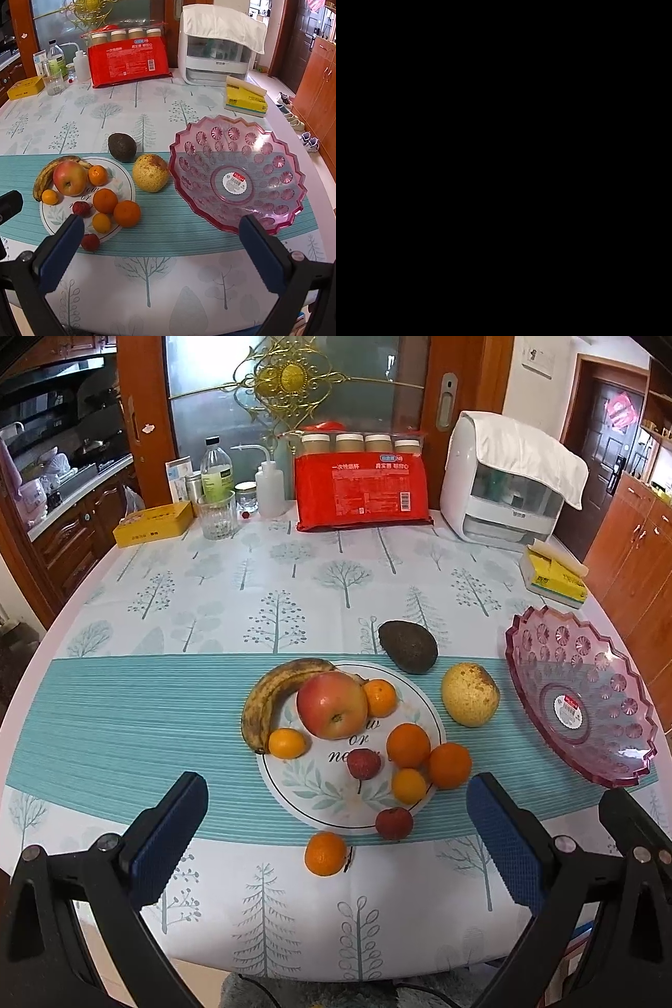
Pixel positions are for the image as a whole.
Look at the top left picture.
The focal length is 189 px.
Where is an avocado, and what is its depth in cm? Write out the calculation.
Location: (122, 147)
Endpoints: (120, 161), (124, 133)
Apparent size = √((124 - 120)² + (161 - 133)²) = 28 px
Physical size ≈ 6.1 cm
Depth = focal length · physical size / apparent size = 189 · 6.1 / 28 = 41.2 cm
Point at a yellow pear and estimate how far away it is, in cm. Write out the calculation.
Location: (150, 173)
Endpoints: (133, 164), (167, 181)
Apparent size = √((167 - 133)² + (181 - 164)²) = 38 px
Physical size ≈ 6.8 cm
Depth = focal length · physical size / apparent size = 189 · 6.8 / 38 = 33.8 cm
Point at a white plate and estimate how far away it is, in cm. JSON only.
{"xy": [56, 217], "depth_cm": 31.2}
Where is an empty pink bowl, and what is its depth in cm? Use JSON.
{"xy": [238, 173], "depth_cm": 38.2}
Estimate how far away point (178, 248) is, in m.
0.286
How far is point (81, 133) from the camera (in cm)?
46.4
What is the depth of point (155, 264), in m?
0.269
